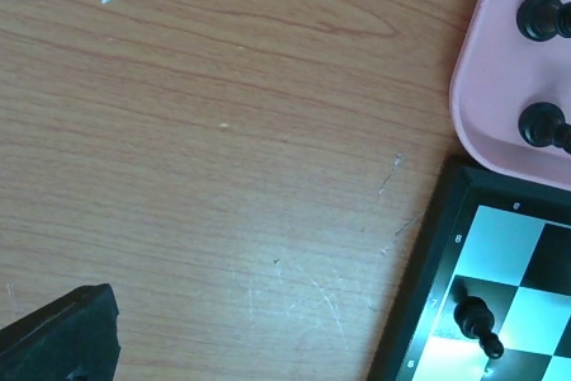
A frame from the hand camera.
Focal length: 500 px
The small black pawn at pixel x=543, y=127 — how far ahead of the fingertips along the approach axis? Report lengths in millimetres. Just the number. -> 117
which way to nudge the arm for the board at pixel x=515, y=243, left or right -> right
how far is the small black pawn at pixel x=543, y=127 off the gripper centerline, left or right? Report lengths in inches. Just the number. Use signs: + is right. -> 3.2
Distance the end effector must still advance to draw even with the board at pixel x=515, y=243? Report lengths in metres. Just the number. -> 0.103
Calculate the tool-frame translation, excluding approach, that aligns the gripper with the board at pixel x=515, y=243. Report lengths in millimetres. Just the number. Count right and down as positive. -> 73, 60
